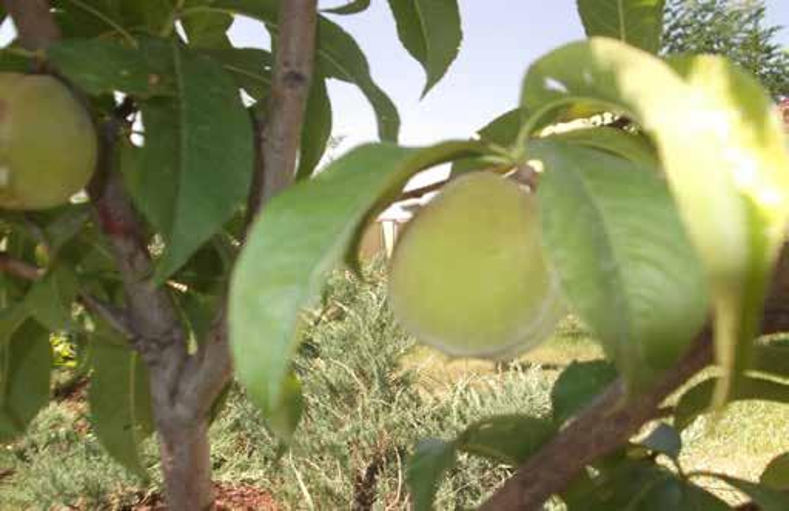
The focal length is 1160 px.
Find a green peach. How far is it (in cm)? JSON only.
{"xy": [475, 271], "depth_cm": 33.3}
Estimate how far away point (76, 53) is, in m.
0.447
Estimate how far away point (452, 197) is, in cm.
34.4
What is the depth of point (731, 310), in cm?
23.3
